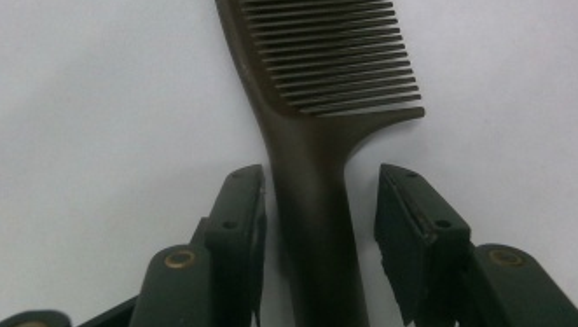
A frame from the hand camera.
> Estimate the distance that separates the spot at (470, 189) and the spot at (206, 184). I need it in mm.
about 78 millimeters
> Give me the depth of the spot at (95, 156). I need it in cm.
about 11.0 centimeters
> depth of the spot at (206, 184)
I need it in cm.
about 11.0 centimeters
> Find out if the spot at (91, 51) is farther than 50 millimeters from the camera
yes
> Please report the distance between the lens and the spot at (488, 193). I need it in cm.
about 11.3 centimeters
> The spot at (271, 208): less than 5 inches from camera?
yes
